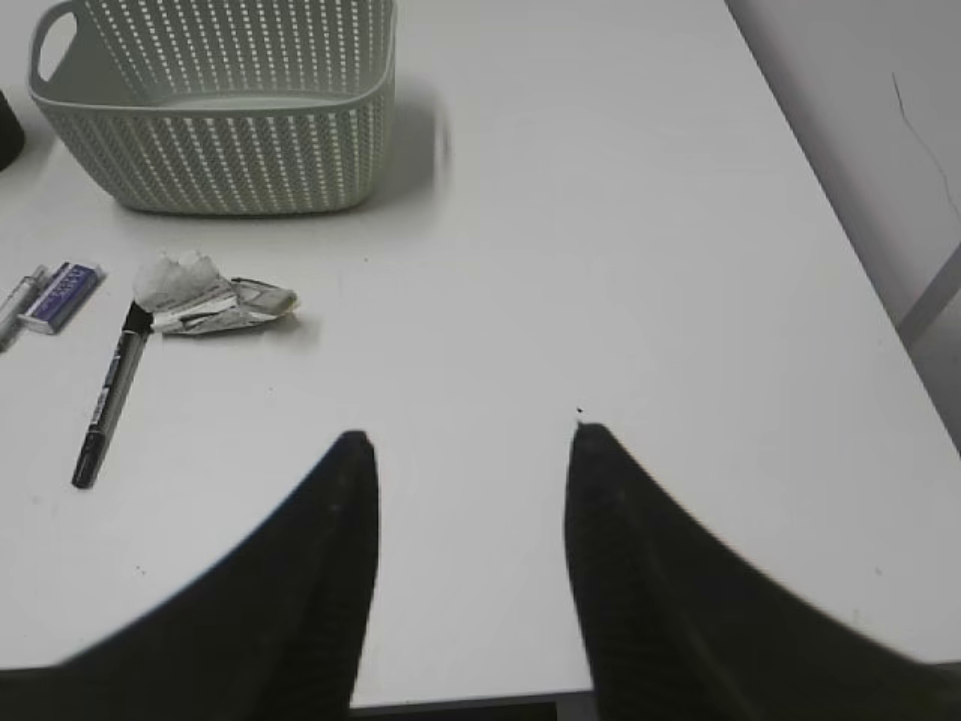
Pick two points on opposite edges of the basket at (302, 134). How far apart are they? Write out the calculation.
True size ≈ 18.8 cm
Edge pixels: (41, 108), (392, 108)
Size in the image = 392 - 41 = 351 px
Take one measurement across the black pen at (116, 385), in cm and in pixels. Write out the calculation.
True size ≈ 10.4 cm
Edge pixels: (81, 489), (143, 310)
Size in the image = √((143 - 81)² + (489 - 310)²) = 189 px
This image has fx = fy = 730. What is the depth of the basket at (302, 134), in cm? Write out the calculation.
Depth = focal length × true size / size in the image = 730 × 18.8 / 351 = 39.1 cm
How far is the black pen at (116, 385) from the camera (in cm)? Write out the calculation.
Depth = focal length × true size / size in the image = 730 × 10.4 / 189 = 40.2 cm
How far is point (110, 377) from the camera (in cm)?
38.5
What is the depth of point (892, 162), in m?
0.467
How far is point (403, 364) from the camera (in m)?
0.400
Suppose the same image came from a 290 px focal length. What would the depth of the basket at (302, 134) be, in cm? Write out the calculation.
Depth = focal length × true size / size in the image = 290 × 18.8 / 351 = 15.5 cm
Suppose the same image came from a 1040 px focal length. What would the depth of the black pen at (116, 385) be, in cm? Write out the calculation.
Depth = focal length × true size / size in the image = 1040 × 10.4 / 189 = 57.2 cm
